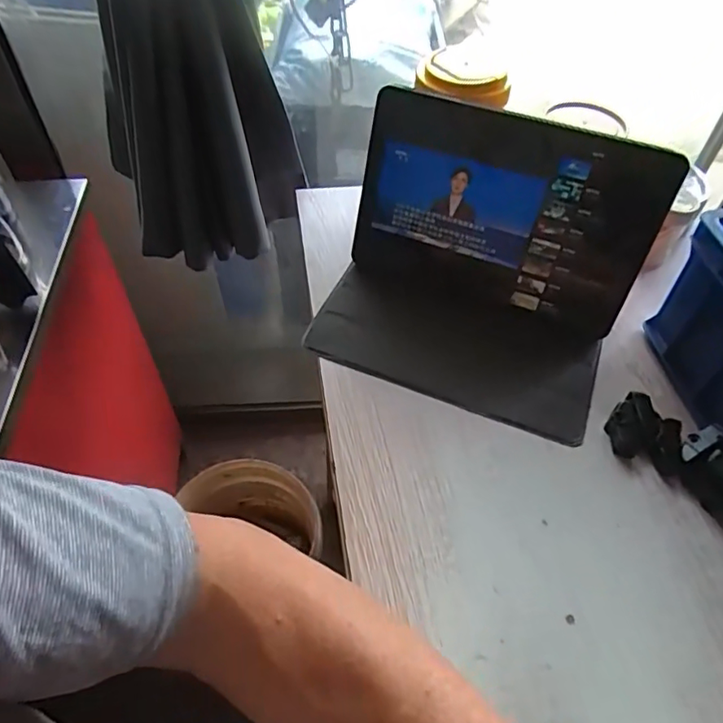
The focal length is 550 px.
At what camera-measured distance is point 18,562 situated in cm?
22.4

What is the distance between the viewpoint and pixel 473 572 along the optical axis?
381 millimetres

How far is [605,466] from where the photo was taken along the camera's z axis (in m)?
0.431

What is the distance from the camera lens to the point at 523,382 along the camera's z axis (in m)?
0.478

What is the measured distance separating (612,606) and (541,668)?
0.219 ft

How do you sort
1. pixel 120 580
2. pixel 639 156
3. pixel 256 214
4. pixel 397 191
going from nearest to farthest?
pixel 120 580 < pixel 639 156 < pixel 397 191 < pixel 256 214

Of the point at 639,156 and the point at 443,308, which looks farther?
the point at 443,308

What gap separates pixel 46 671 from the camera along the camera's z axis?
9.10 inches

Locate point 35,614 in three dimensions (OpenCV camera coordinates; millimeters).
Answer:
(-132, 102, 222)

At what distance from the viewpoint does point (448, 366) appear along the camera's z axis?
0.488m

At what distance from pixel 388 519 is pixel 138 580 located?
19.3cm

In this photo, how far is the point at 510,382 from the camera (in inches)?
18.79

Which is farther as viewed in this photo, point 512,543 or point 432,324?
point 432,324

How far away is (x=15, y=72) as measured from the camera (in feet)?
2.107

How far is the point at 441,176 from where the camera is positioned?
483mm

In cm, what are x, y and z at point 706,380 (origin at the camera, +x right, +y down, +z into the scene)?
(27.6, 1.5, 44.0)

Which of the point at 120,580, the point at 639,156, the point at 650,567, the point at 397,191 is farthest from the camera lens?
the point at 397,191

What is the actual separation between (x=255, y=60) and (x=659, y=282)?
46.5cm

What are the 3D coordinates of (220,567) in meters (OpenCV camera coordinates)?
(-0.072, 0.105, 0.280)

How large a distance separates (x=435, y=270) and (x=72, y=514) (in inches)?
14.76

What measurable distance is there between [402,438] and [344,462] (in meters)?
0.050

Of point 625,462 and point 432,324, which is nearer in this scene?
point 625,462

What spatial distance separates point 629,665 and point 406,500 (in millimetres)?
172
